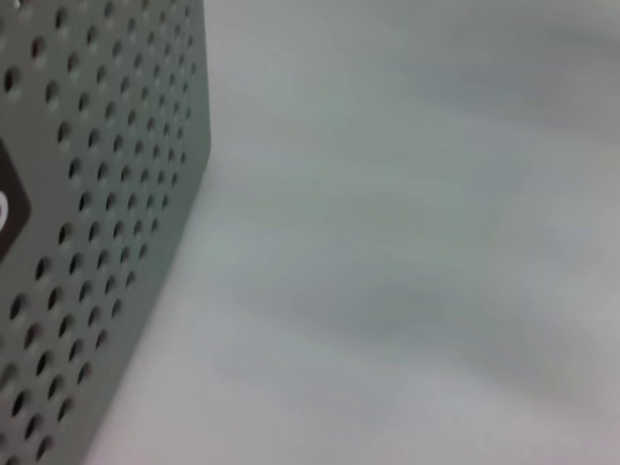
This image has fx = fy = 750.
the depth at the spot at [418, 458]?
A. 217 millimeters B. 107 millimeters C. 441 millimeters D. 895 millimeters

A

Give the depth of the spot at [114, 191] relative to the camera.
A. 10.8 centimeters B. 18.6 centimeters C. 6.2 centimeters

B

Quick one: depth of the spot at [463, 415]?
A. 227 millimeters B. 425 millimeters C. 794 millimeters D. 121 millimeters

A

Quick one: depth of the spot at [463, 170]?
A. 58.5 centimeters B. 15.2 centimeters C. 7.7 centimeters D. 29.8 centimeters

D

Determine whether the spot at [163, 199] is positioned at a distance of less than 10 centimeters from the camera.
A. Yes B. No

B

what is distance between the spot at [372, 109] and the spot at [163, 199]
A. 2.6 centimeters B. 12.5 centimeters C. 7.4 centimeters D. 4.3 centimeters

B

